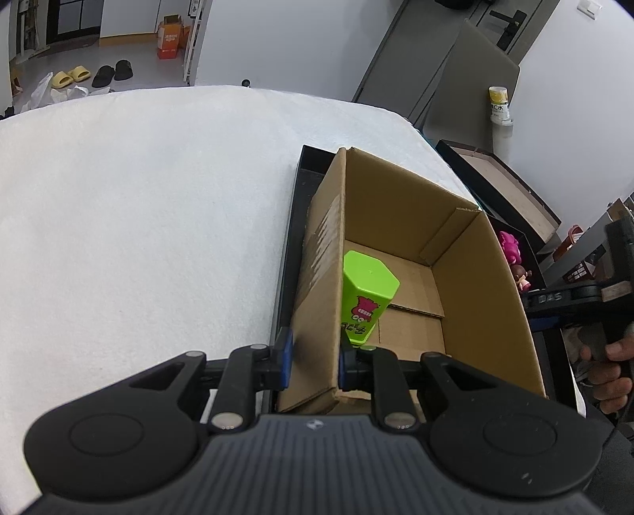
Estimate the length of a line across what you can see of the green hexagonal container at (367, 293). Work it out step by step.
Real size ≈ 5.9 cm
Edges: (368, 337), (372, 257)
Size in pixels = √((372 − 368)² + (337 − 257)²) = 80 px
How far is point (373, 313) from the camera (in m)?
0.197
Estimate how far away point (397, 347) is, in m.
0.235
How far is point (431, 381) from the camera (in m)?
0.079
